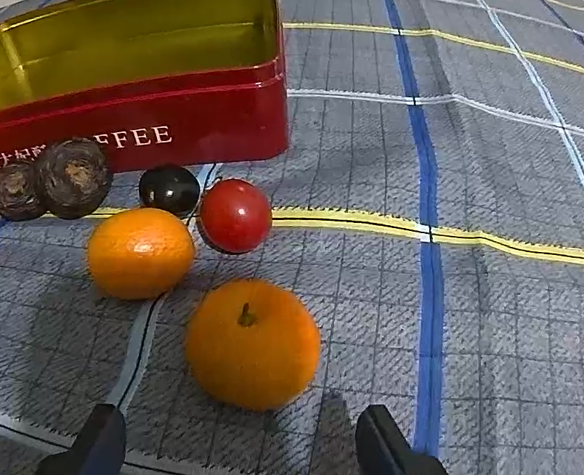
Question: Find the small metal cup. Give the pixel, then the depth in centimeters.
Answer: There isn't a small metal cup in this view.

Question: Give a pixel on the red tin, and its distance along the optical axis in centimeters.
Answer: 171,146, 21cm

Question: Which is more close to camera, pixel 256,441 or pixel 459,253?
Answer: Pixel 256,441 is the nearer one.

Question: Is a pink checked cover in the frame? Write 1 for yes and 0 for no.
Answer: 0

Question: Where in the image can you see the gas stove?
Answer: I can't find the gas stove in this picture.

